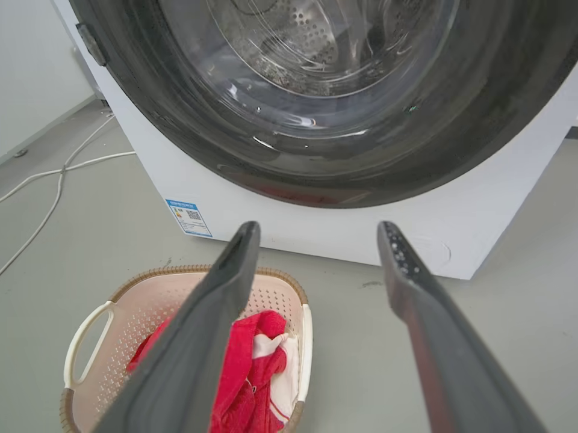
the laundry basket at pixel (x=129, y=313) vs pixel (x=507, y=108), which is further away laundry basket at pixel (x=129, y=313)
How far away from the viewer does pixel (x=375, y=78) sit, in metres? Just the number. 0.345
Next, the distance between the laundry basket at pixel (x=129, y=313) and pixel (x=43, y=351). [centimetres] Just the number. 26.1
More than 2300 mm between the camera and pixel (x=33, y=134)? no
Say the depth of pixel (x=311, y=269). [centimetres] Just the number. 64.3
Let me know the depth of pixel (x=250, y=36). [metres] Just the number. 0.366
